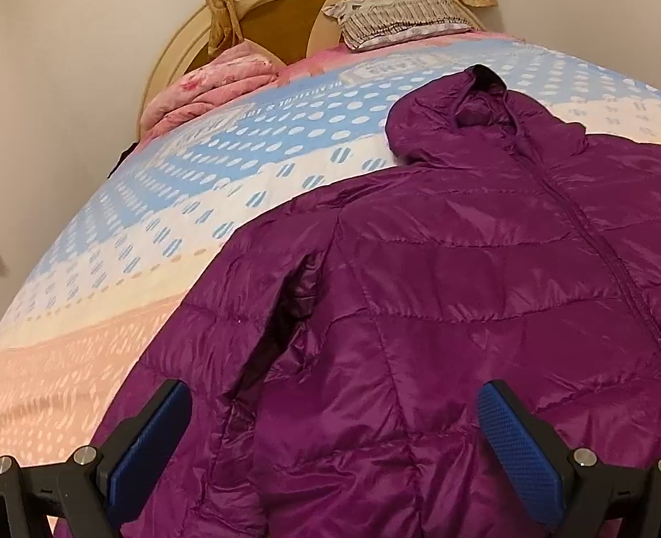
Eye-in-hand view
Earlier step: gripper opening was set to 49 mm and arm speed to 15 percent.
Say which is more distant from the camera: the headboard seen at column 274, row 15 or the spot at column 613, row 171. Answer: The headboard seen at column 274, row 15
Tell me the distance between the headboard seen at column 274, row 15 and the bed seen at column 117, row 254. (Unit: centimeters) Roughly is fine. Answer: Around 146 cm
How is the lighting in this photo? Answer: The scene is lit well enough to see the objects clearly.
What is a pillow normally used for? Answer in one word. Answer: Sleeping
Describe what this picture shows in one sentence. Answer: A purple quilted jacket with a hood is spread out on a bed with a patterned cover, with two gripper fingers in the foreground.
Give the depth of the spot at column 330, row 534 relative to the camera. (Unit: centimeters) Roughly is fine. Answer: Around 10 cm
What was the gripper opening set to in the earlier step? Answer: 49 mm
